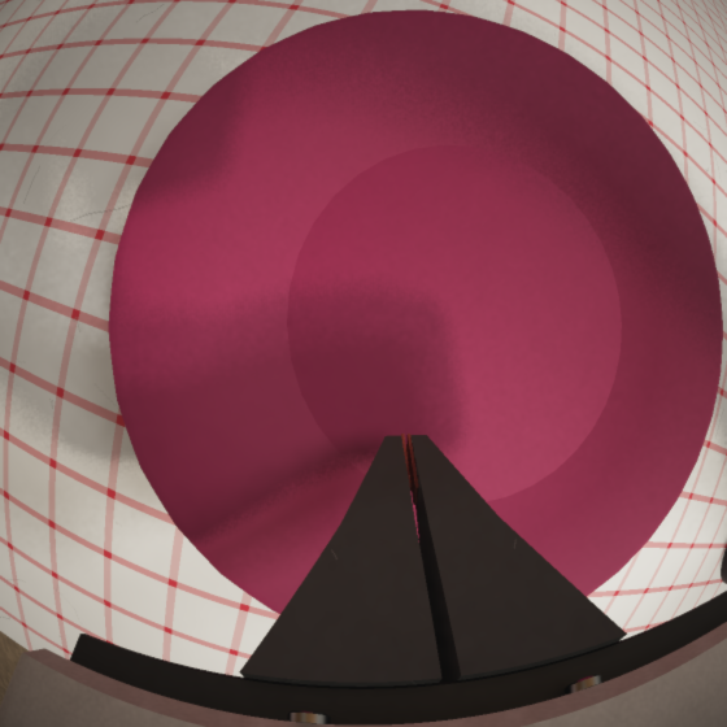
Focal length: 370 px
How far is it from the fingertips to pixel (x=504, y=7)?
183 mm
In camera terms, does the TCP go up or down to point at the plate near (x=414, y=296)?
Up
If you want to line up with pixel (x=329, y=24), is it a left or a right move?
Left
